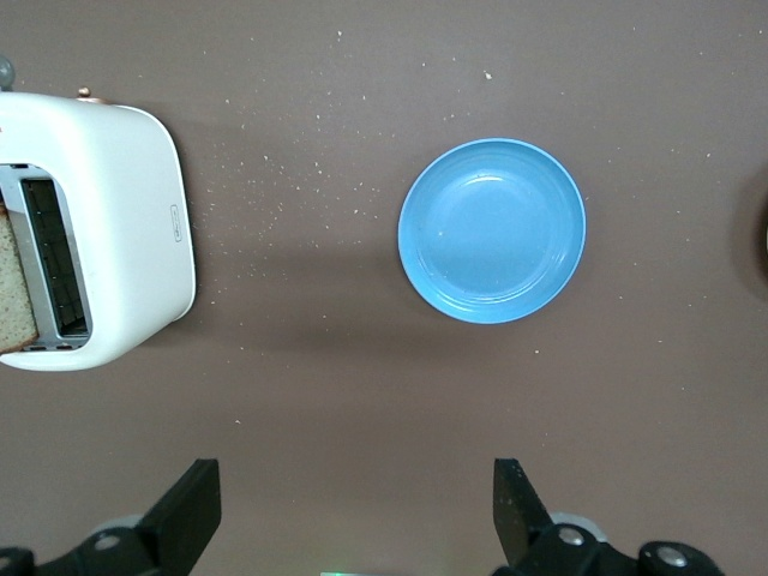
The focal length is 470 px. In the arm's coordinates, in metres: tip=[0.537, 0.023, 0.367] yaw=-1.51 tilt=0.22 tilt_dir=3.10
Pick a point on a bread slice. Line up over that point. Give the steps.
Bread slice: pixel (17, 318)
Spot straight below the gripper: (386, 247)
Error right in the picture ~ -0.286 m
Error up in the picture ~ -0.015 m
Picture right, in the arm's axes = (cos(yaw), sin(yaw)) = (cos(-1.51), sin(-1.51)) = (0.061, -0.998)
Picture up, in the arm's axes = (-sin(yaw), cos(yaw)) = (0.998, 0.061)
Move = error right * picture right + error up * picture up = -0.286 * (0.061, -0.998) + (-0.015) * (0.998, 0.061) = (-0.032, 0.285) m
Goal = tip + move = (0.537, 0.023) + (-0.032, 0.285) = (0.505, 0.308) m
Length of the move = sqrt((-0.032)**2 + 0.285**2) = 0.287 m
Lined up before the move (within 0.02 m)? 0.287 >= 0.02, so no
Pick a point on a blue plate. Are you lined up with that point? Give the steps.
Blue plate: pixel (492, 233)
Spot straight below the gripper: (386, 247)
Error right in the picture ~ 0.117 m
Error up in the picture ~ 0.015 m
Picture right, in the arm's axes = (cos(yaw), sin(yaw)) = (cos(-1.51), sin(-1.51)) = (0.061, -0.998)
Picture up, in the arm's axes = (-sin(yaw), cos(yaw)) = (0.998, 0.061)
Move = error right * picture right + error up * picture up = 0.117 * (0.061, -0.998) + 0.015 * (0.998, 0.061) = (0.022, -0.116) m
Goal = tip + move = (0.537, 0.023) + (0.022, -0.116) = (0.559, -0.093) m
Length of the move = sqrt(0.022**2 + (-0.116)**2) = 0.118 m
Lined up (within 0.02 m)? 0.118 >= 0.02, so no
